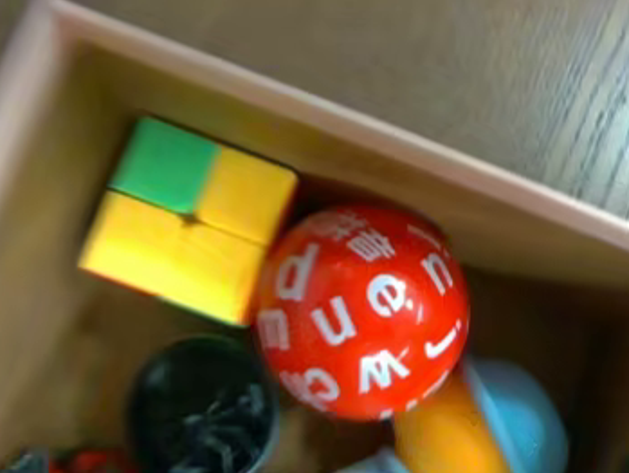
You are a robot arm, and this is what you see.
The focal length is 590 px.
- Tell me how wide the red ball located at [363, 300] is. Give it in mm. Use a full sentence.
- To fit around the red ball located at [363, 300], the fingers should spread 61 millimetres.
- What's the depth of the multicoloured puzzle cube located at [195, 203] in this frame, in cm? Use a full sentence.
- Measured from the camera, the multicoloured puzzle cube located at [195, 203] is 17.7 centimetres away.
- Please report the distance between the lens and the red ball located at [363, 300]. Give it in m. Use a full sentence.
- The distance from the camera to the red ball located at [363, 300] is 0.158 metres.
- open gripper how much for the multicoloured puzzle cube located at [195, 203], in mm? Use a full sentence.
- The breadth of the multicoloured puzzle cube located at [195, 203] is about 51 millimetres.
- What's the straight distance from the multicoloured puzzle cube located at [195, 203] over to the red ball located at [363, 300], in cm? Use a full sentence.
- The straight-line distance between the multicoloured puzzle cube located at [195, 203] and the red ball located at [363, 300] is 6.0 centimetres.
